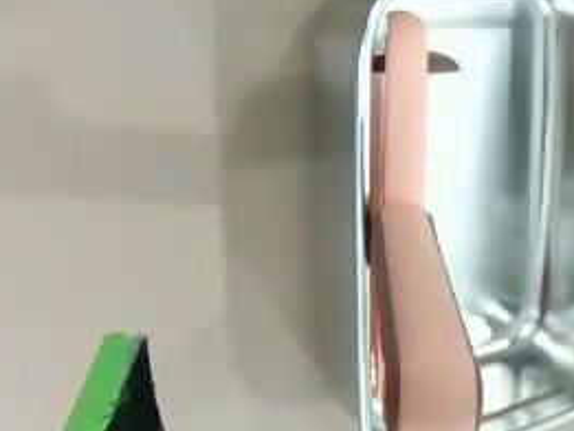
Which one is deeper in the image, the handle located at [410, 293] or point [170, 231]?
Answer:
Point [170, 231]
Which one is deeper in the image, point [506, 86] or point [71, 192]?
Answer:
Point [506, 86]
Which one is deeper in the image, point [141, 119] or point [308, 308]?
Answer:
Point [308, 308]
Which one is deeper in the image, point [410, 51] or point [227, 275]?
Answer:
Point [227, 275]
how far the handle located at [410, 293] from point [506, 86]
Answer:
~131mm
